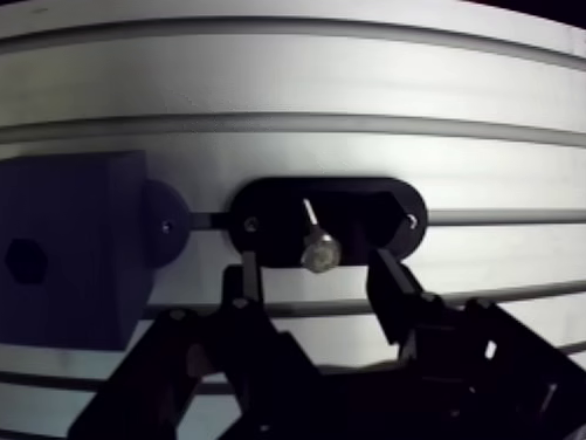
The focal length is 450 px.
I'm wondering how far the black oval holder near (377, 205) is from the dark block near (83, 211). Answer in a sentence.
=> Measured in 3D, the distance from the dark block near (83, 211) to the black oval holder near (377, 205) is 13.9 cm.
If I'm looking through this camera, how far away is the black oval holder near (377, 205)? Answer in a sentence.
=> The distance from the camera to the black oval holder near (377, 205) is 22.4 cm.
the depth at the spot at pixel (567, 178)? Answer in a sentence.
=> In this image, the depth of the spot at pixel (567, 178) is roughly 25.1 cm.
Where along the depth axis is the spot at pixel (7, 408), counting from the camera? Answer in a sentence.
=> The z-distance from the camera to the spot at pixel (7, 408) is 23.3 cm.
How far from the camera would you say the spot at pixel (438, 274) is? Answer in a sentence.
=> The spot at pixel (438, 274) is at a depth of 25.0 cm.
